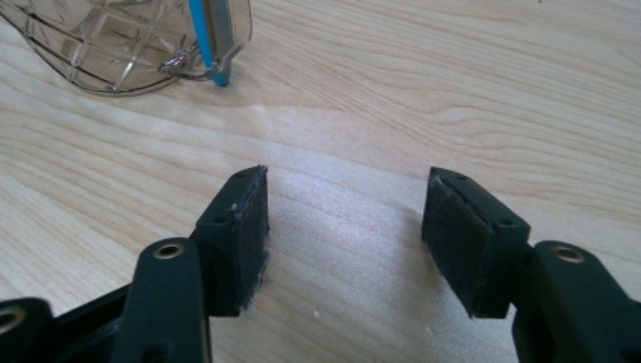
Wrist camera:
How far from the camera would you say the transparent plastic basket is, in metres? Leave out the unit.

0.117

